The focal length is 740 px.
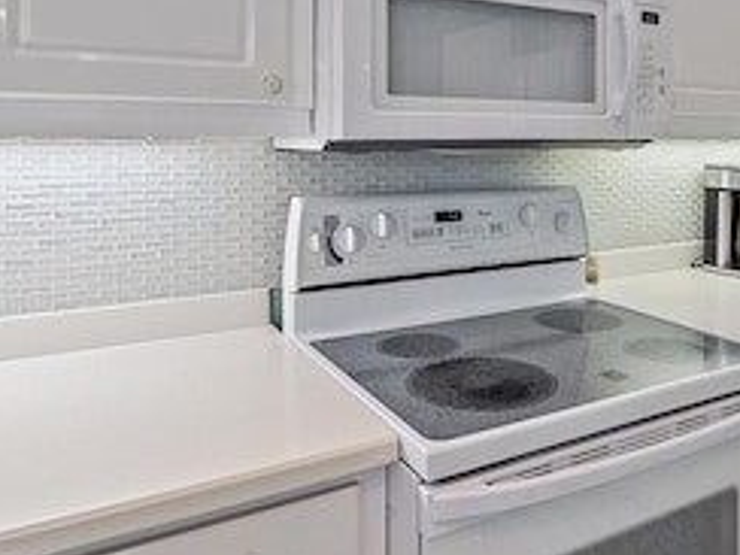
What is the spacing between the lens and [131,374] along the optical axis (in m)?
1.32

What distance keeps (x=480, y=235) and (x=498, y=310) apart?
0.57 feet

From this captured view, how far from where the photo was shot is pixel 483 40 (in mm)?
1306

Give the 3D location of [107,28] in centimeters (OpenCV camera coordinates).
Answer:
(-38, -38, 112)

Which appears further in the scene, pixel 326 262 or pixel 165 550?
pixel 326 262

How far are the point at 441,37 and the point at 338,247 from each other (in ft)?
1.49

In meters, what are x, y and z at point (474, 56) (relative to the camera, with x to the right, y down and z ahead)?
(0.20, -0.42, 1.31)

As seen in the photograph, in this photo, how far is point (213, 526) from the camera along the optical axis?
3.13 ft

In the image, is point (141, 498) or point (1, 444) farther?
point (1, 444)

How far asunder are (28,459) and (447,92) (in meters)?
0.82

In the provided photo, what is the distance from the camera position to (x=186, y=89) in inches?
46.7

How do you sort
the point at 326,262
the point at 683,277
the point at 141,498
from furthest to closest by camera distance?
the point at 683,277 > the point at 326,262 > the point at 141,498

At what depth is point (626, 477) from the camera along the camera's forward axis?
1.11 meters

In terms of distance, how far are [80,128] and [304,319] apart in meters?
0.54

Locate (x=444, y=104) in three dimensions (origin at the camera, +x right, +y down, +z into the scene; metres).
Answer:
(0.14, -0.32, 1.28)

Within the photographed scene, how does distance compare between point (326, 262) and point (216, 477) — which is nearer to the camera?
point (216, 477)

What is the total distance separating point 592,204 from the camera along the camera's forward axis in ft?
6.35

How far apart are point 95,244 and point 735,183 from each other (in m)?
1.61

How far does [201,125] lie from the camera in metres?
1.22

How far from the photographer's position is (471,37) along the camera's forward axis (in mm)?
1301

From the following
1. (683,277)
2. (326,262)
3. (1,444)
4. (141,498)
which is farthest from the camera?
(683,277)

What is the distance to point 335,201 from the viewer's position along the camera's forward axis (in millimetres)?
1474

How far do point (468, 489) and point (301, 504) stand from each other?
21 cm
